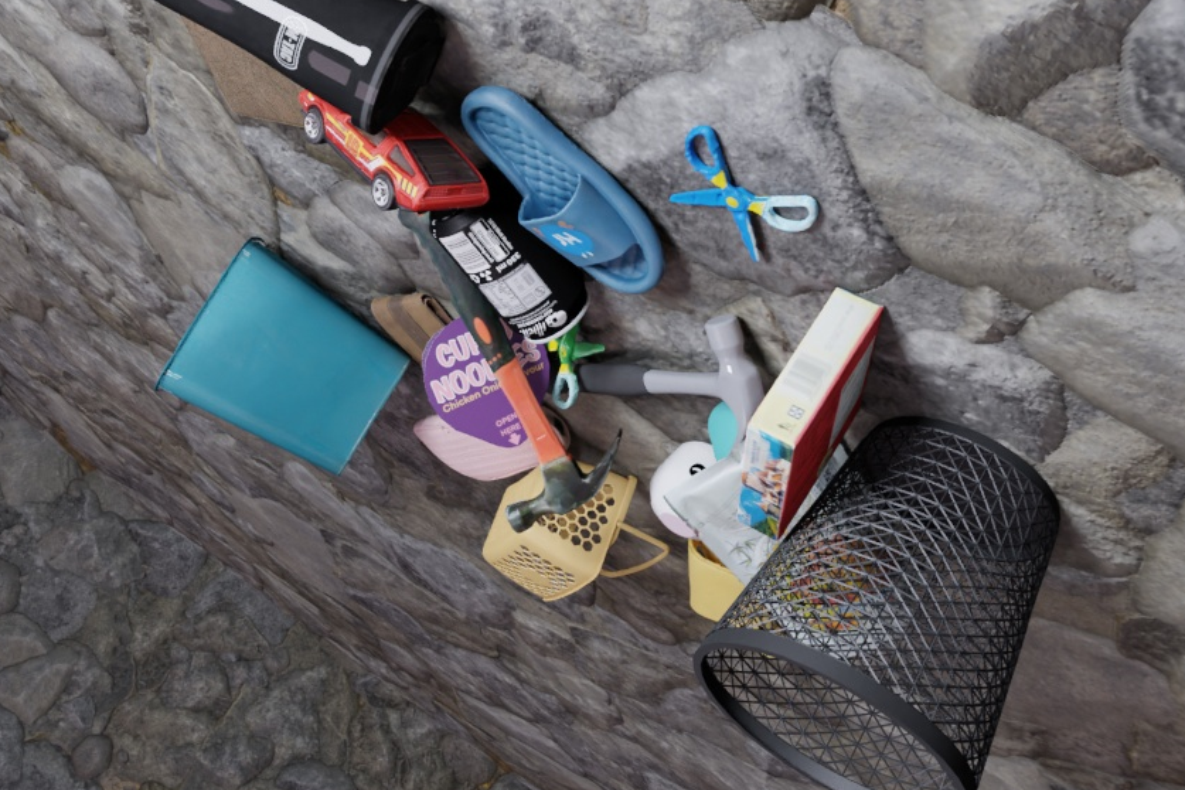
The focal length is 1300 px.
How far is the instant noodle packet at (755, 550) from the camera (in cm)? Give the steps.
Edge pixels: (869, 435), (697, 612)
Actual size across the view: about 21.4 cm
Size in the image = sqrt((869 - 697)^2 + (612 - 435)^2) = 247 px
Depth = focal length * actual size / size in the image = 1300 * 21.4 / 247 = 112.6 cm
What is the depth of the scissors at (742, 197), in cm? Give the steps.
Edge pixels: (684, 140), (811, 227)
Actual size across the view: about 11.1 cm
Size in the image = sqrt((811 - 684)^2 + (227 - 140)^2) = 154 px
Depth = focal length * actual size / size in the image = 1300 * 11.1 / 154 = 93.7 cm
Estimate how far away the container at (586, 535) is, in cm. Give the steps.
Edge pixels: (482, 548), (667, 548)
Actual size across the view: about 20.6 cm
Size in the image = 667 - 482 = 185 px
Depth = focal length * actual size / size in the image = 1300 * 20.6 / 185 = 144.8 cm
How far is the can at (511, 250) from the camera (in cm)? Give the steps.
Edge pixels: (461, 209), (563, 334)
Actual size across the view: about 13.8 cm
Size in the image = sqrt((563 - 461)^2 + (334 - 209)^2) = 161 px
Depth = focal length * actual size / size in the image = 1300 * 13.8 / 161 = 111.4 cm
